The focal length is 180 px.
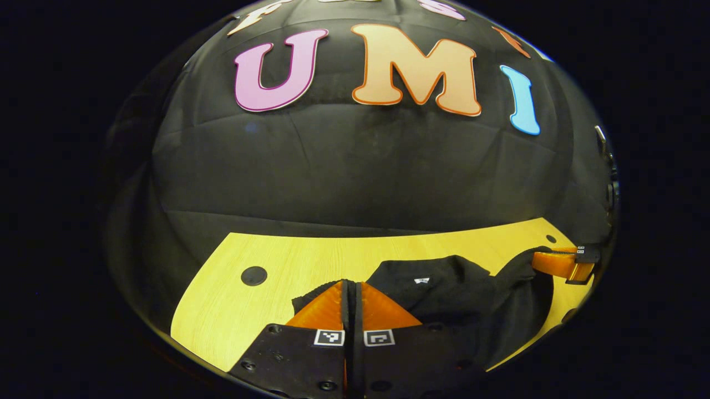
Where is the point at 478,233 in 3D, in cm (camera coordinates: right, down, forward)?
(30.9, 9.2, 35.6)

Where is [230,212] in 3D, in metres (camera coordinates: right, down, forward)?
(-0.369, 0.037, 0.425)

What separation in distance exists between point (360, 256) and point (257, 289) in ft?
0.630

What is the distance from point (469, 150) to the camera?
0.369 m

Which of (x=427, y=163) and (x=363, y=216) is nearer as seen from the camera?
(x=427, y=163)

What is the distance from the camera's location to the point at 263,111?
0.345m

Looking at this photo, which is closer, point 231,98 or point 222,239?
point 231,98

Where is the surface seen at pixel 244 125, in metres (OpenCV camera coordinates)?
(-0.293, -0.228, 0.354)

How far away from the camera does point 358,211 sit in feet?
1.453

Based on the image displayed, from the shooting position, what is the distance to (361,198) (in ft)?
1.404

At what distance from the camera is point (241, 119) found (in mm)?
347

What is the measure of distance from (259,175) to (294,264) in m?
0.276

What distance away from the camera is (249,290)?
20.8 centimetres

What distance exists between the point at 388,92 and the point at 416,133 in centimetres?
12.8

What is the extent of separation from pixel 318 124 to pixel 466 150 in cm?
37.4

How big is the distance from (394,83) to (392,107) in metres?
0.070

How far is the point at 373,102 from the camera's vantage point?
1.103 ft

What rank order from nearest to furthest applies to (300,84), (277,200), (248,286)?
(248,286) → (300,84) → (277,200)

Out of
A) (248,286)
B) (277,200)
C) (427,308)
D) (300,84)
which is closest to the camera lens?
(427,308)

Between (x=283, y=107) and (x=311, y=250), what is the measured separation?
37.9cm

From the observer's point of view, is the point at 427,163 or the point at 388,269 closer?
the point at 388,269

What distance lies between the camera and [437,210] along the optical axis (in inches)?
16.70

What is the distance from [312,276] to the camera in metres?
0.254
